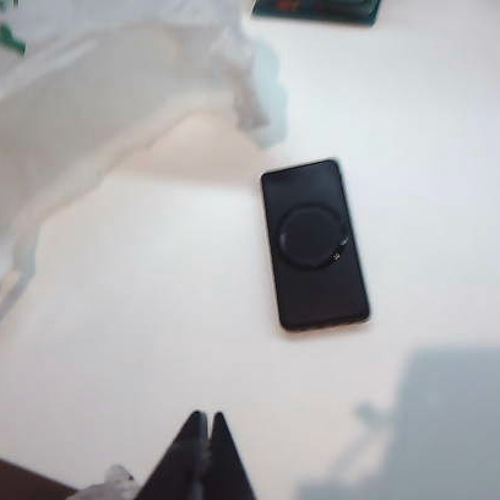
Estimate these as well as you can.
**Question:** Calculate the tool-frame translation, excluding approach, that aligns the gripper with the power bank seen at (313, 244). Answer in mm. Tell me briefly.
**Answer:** It's 46mm right and 178mm down.

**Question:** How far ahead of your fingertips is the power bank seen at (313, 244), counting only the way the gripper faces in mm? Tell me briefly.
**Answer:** Approximately 301mm.

